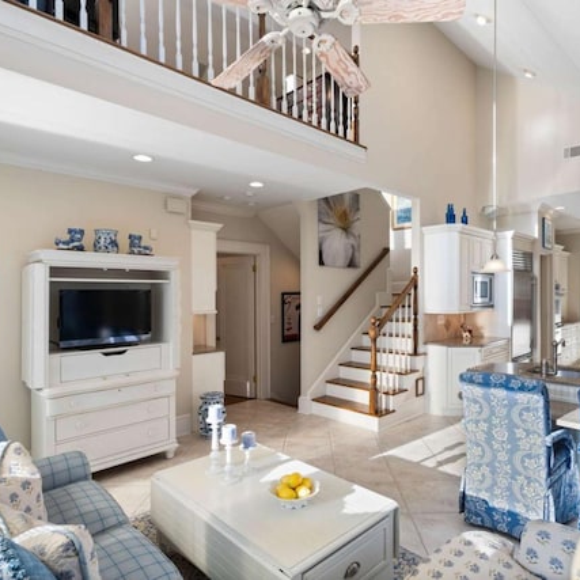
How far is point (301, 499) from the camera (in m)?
1.94
